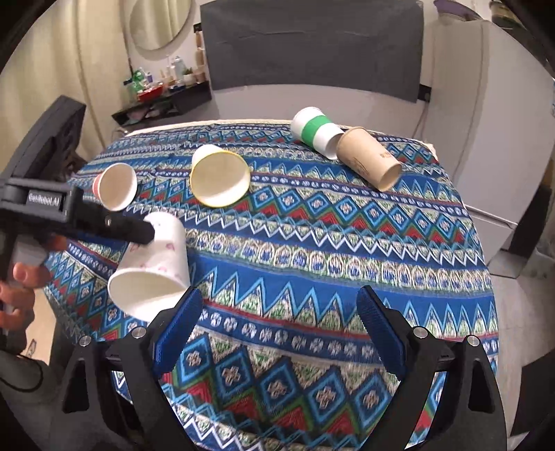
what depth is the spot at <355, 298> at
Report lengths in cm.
17.6 centimeters
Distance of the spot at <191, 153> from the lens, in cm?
39.6 centimeters
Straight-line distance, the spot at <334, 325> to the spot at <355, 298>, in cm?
3.2 centimeters
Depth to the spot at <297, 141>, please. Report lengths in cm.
39.7 centimeters
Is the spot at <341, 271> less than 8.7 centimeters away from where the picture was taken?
No
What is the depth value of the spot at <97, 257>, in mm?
220 millimeters
